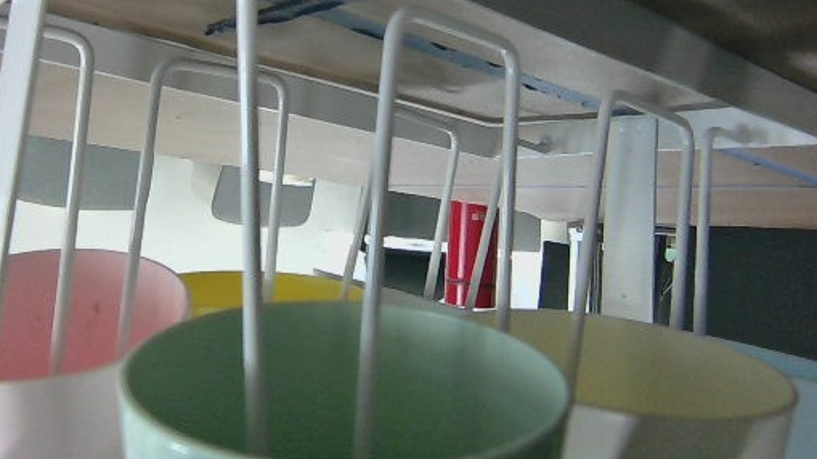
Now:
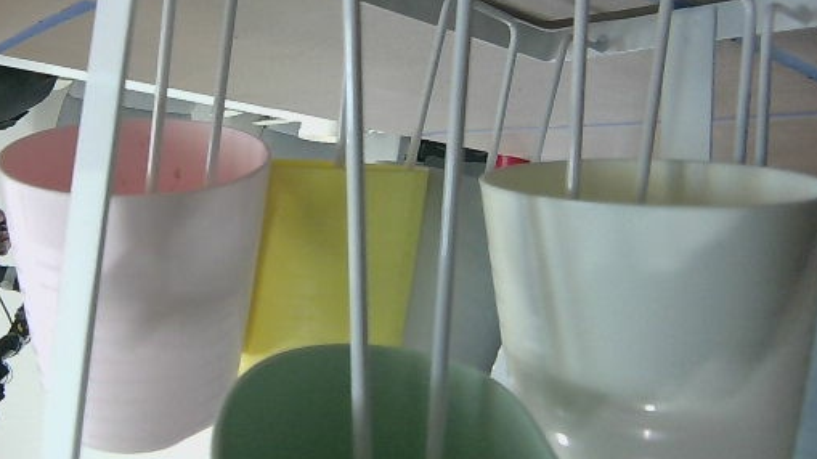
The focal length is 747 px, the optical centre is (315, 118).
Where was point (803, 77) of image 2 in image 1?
[749, 164]
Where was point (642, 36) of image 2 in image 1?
[586, 140]
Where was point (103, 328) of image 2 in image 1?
out of view
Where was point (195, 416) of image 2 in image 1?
out of view
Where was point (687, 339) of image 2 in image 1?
out of view
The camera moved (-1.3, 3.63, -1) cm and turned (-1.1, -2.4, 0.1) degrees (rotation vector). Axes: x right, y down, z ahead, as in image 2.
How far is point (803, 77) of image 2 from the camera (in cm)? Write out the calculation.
Same point in image 1: (749, 164)
Lens distortion: small
With the camera's turn undone = (749, 164) rotated by (1.1, 2.4, -0.1) degrees = (792, 150)
Disparity in y = 150 − 77 = 73 px
Pixels from centre = 150 − 118 = 32 px
Depth = (focal length × move down − pixels from centre × move ahead) / disparity = (747 × 3.63 − 32 × (-1)) / 73 = (2711.61 − (-32)) / 73 = 2743.61 / 73 = 37.6 cm
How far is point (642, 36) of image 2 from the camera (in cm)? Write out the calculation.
Same point in image 1: (586, 140)
Lens distortion: small
With the camera's turn undone = (586, 140) rotated by (1.1, 2.4, -0.1) degrees = (622, 125)
Disparity in y = 125 − 36 = 89 px
Pixels from centre = 125 − 118 = 7 px
Depth = (focal length × move down − pixels from centre × move ahead) / disparity = (747 × 3.63 − 7 × (-1)) / 89 = (2711.61 − (-7)) / 89 = 2718.61 / 89 = 30.5 cm
